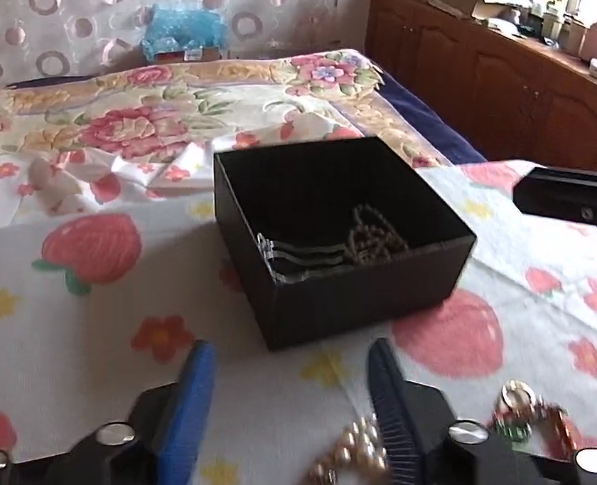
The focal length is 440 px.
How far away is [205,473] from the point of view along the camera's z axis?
0.594 feet

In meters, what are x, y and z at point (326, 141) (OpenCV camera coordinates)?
(0.020, -0.073, 0.311)

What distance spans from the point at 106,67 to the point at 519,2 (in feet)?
6.113

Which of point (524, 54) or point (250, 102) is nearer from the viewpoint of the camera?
point (250, 102)

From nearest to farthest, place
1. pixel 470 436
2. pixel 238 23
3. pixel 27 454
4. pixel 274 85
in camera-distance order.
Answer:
pixel 470 436
pixel 27 454
pixel 274 85
pixel 238 23

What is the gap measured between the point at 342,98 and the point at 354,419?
3.806ft

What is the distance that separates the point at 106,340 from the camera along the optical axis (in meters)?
0.231

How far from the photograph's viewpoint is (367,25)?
2.147 metres

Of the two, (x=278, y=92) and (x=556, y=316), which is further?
(x=278, y=92)

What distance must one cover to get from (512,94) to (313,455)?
1596 mm

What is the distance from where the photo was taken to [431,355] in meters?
0.246

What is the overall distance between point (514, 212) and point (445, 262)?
0.181 meters

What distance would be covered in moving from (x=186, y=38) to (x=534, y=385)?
1.960 meters

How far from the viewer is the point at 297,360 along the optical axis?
23.7 cm

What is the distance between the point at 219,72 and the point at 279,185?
110.6 centimetres

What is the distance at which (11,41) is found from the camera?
1505 mm

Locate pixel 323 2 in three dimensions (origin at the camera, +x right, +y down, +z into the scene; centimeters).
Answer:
(13.0, -120.1, 195.6)

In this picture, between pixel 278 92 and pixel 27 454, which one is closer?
pixel 27 454

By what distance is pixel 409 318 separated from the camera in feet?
0.877

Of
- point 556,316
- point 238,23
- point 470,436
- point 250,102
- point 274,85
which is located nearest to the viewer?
point 470,436

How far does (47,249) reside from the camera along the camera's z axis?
281mm

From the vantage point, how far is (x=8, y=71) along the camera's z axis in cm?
157.9

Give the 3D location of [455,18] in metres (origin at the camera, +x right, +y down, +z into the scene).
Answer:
(0.661, -0.932, 1.573)
